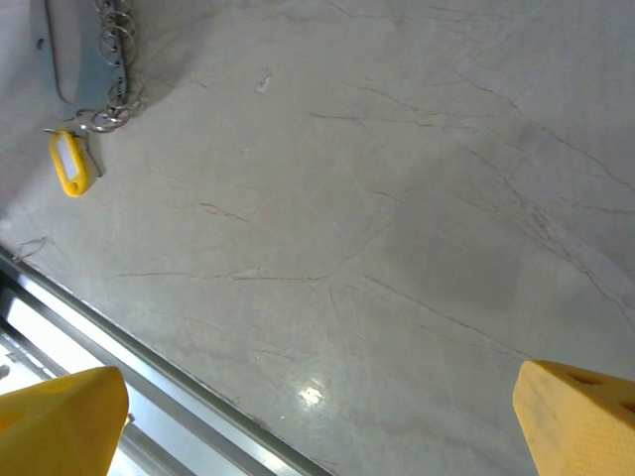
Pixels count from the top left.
Taking depth into account, what's the distance between pixel 198,317 and pixel 258,427?
1: 10.7 cm
2: 6.6 cm
3: 4.1 cm

2

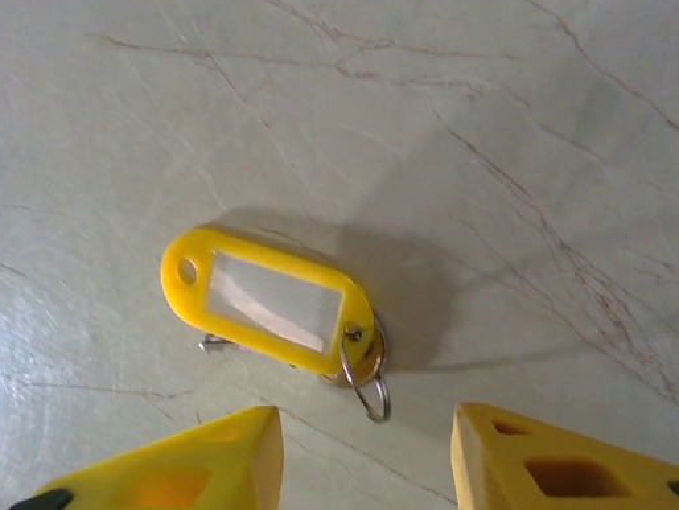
Taking depth into account, what's the distance between pixel 15,449 and pixel 426,23?
1: 63.5 cm
2: 15.5 cm
3: 39.7 cm
4: 24.8 cm

2

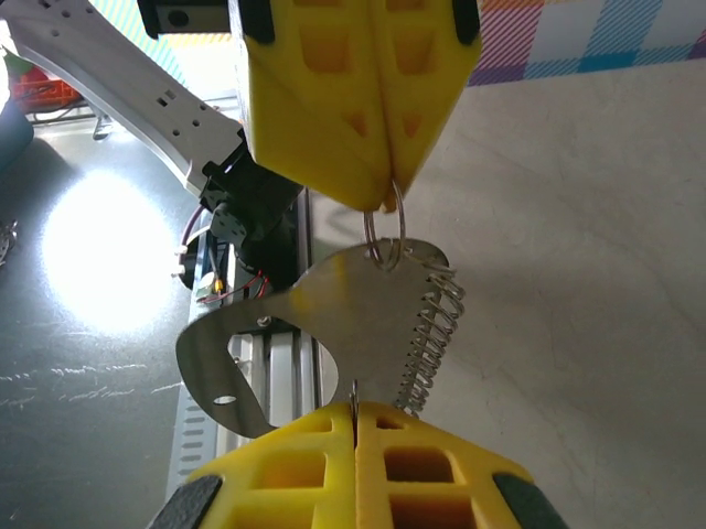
Taking depth into account, what's the distance between pixel 473,347 and pixel 544,454?
1: 10.6 cm
2: 4.9 cm

1

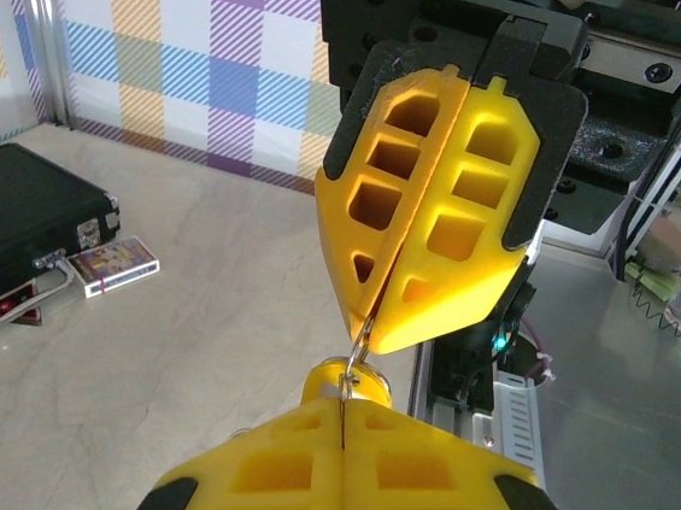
Taking depth into account, what's the distance between pixel 293,343 and pixel 485,350?
1: 36.0 cm
2: 98.9 cm
3: 21.7 cm
4: 59.7 cm

3

